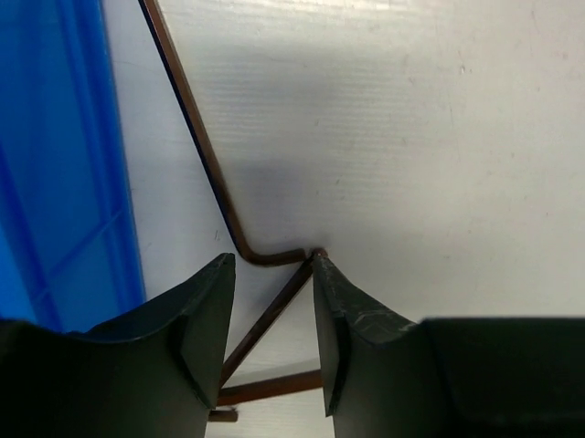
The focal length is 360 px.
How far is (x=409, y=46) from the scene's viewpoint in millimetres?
146

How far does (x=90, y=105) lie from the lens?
14.1cm

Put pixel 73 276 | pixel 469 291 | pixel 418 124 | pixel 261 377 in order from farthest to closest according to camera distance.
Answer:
pixel 261 377, pixel 469 291, pixel 418 124, pixel 73 276

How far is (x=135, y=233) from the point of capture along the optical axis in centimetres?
19.2

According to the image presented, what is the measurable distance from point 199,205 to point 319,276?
0.090 m

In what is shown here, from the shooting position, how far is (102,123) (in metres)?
0.152

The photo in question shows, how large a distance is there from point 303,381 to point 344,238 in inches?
4.47

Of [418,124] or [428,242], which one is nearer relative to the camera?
[418,124]

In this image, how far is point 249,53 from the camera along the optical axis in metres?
0.149

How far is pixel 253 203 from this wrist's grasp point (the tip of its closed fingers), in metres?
0.044

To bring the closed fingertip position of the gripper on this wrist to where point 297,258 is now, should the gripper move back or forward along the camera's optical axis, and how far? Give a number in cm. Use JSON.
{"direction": "forward", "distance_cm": 4.6}

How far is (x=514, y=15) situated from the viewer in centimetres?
14.0

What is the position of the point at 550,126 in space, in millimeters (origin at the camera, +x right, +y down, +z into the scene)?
(119, -43, 160)

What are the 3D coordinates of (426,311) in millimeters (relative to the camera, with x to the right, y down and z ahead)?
(84, 53, 214)

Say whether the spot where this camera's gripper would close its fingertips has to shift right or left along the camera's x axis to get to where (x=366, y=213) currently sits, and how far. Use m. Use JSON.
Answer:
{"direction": "right", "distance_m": 0.047}

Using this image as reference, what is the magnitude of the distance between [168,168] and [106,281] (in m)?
0.060

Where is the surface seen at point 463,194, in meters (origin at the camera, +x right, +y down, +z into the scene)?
(0.088, -0.014, 0.177)

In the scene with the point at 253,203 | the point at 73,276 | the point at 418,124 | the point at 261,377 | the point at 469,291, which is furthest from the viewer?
the point at 261,377

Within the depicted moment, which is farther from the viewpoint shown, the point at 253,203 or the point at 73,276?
the point at 253,203

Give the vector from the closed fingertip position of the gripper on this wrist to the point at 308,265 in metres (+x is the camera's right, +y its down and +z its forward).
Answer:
(0.018, 0.007, 0.048)

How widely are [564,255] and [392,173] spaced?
0.109 metres

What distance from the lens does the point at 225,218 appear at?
0.611ft

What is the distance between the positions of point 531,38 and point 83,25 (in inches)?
6.86

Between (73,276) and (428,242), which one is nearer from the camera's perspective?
(73,276)

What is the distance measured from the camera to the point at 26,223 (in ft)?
0.349

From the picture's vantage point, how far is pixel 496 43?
145 mm

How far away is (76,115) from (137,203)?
0.062m
